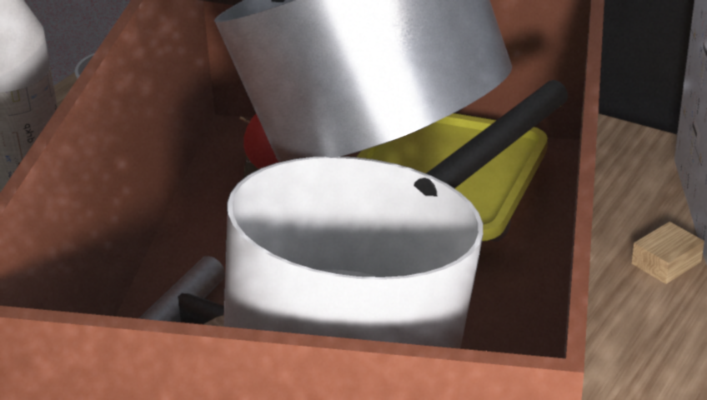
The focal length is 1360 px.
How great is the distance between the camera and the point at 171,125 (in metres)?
1.27

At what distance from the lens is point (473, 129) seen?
1.33 meters

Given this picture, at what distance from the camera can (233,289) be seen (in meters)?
0.89

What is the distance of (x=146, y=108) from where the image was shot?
47.14 inches

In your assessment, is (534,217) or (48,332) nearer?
(48,332)

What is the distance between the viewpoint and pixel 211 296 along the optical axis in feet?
3.86

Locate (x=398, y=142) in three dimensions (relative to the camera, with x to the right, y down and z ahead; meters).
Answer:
(0.044, -0.056, 1.318)

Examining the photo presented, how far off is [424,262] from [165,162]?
37.1cm

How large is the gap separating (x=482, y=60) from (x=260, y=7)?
21.0 centimetres

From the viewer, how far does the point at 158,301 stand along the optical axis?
1133 mm

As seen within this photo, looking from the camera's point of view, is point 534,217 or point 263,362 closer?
point 263,362

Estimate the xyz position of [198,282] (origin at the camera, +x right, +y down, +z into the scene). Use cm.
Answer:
(-13.2, 7.1, 115.5)

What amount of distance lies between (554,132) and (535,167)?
4.43 inches

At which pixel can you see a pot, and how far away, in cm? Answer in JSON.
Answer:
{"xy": [364, 240], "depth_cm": 100.1}

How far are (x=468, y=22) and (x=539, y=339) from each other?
0.29 m

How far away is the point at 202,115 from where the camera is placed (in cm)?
137.7

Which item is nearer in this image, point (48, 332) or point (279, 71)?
point (48, 332)

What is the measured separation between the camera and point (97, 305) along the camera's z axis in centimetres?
111.0
